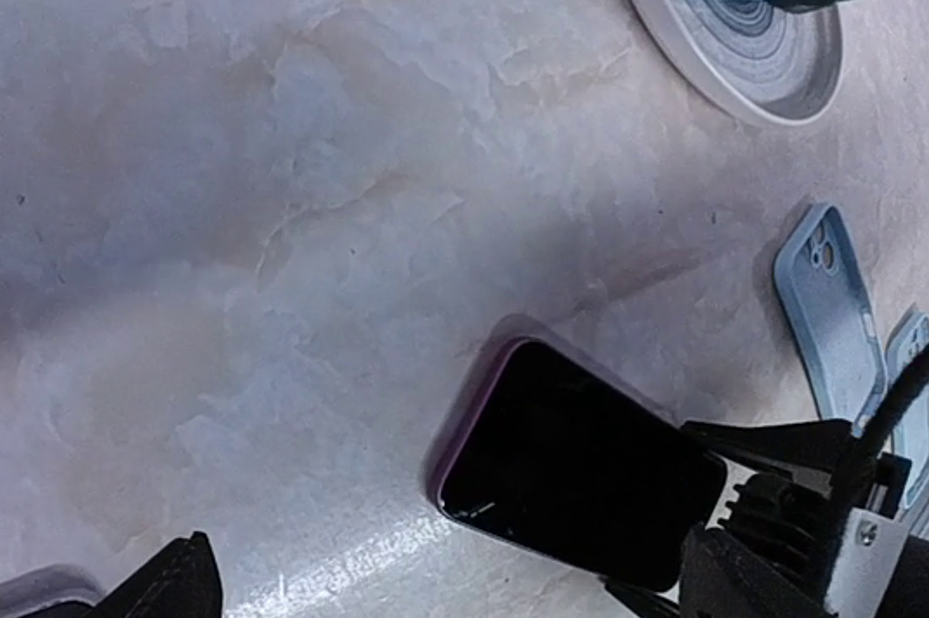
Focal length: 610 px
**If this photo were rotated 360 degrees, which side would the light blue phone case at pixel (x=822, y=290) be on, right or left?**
Right.

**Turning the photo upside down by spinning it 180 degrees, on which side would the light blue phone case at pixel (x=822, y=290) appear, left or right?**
Left.

